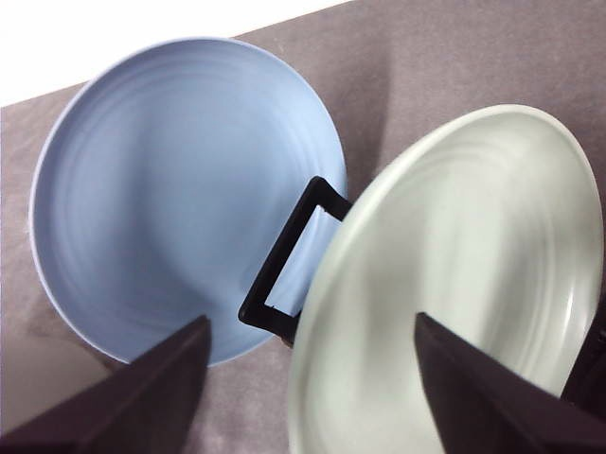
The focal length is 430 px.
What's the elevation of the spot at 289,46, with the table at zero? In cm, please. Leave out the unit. 0.0
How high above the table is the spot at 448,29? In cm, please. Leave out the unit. 0.0
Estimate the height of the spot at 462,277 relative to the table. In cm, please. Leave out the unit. 8.9
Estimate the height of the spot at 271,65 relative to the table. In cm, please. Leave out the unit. 12.8
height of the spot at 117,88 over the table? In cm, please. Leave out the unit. 18.3
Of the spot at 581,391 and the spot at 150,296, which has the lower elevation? spot at 581,391
